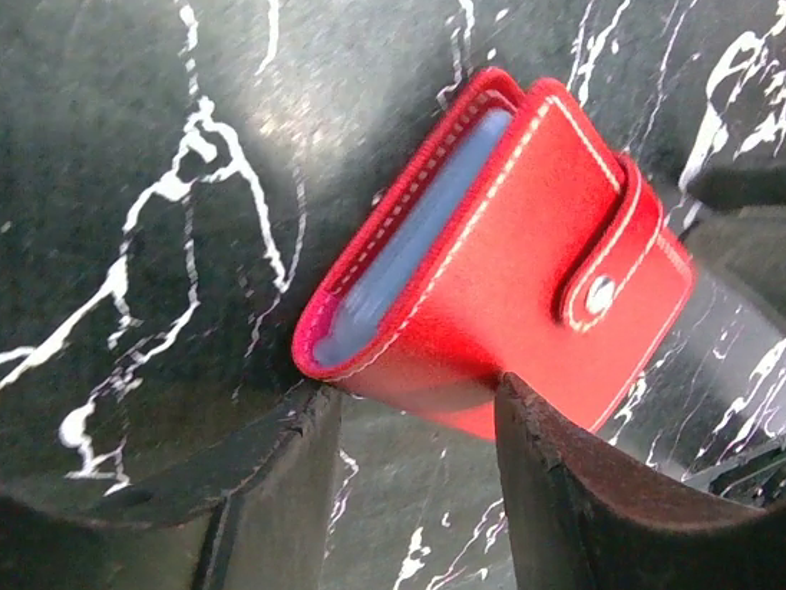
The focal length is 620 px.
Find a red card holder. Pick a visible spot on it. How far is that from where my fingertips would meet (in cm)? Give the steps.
Where the fingertips would meet: at (413, 381), depth ~ 14.9 cm
Red card holder: at (542, 297), depth ~ 14.1 cm
Ahead = object depth - fingertip depth = 14.1 - 14.9 = -0.8 cm
Right of the fingertips ~ 2.9 cm
Down from the fingertips ~ -2.0 cm
Distance = sqrt(ahead**2 + right**2 + down**2) = sqrt((-0.8)**2 + 2.9**2 + (-2.0)**2) = 3.6 cm
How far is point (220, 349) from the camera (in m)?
0.13
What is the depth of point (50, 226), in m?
0.10
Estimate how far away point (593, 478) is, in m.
0.08
